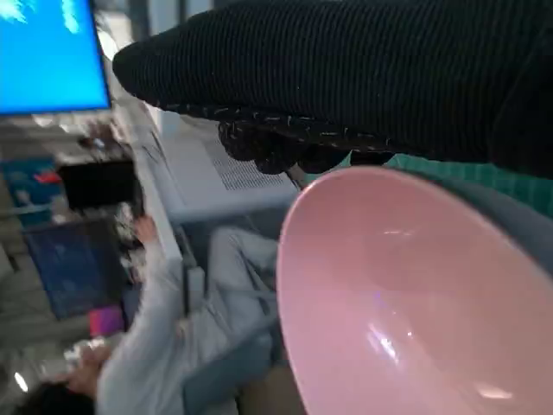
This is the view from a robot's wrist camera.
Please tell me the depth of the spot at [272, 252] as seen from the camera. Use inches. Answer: about 43.8 in
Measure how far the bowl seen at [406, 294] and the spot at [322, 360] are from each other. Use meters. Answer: about 0.044 m
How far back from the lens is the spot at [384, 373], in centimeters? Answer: about 14.2 cm
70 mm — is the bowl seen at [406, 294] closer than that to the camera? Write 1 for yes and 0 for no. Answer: 0
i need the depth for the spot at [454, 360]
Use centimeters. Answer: about 12.7 cm
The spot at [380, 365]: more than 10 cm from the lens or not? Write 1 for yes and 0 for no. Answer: 1
